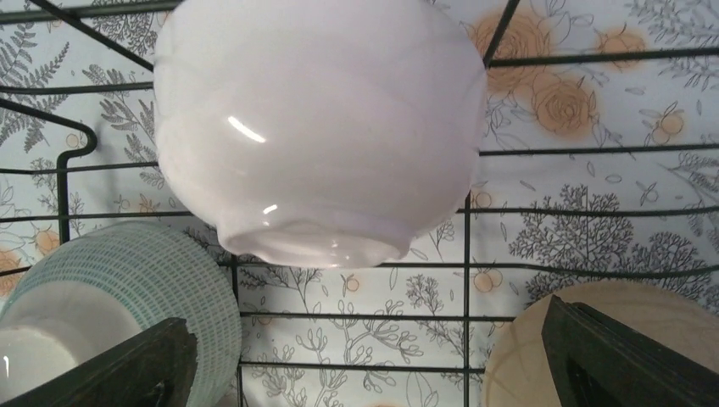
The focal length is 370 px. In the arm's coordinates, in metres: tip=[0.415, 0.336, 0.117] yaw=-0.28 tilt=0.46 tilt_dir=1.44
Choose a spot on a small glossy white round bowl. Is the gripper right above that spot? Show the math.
Small glossy white round bowl: pixel (320, 93)
Spot straight below the gripper: (385, 271)
Error right in the picture ≈ -0.009 m
Error up in the picture ≈ 0.059 m
Picture right, in the arm's axes = (cos(yaw), sin(yaw)) = (cos(-0.28), sin(-0.28)) = (0.961, -0.276)
Picture up, in the arm's axes = (-sin(yaw), cos(yaw)) = (0.276, 0.961)
Move = error right × picture right + error up × picture up = -0.009 × (0.961, -0.276) + 0.059 × (0.276, 0.961) = (0.008, 0.059) m
Goal = tip + move = (0.415, 0.336) + (0.008, 0.059) = (0.423, 0.395) m
Length of the move = √(0.008² + 0.059²) = 0.060 m
Lined up (within 0.02 m)? 0.060 ≥ 0.02, so no
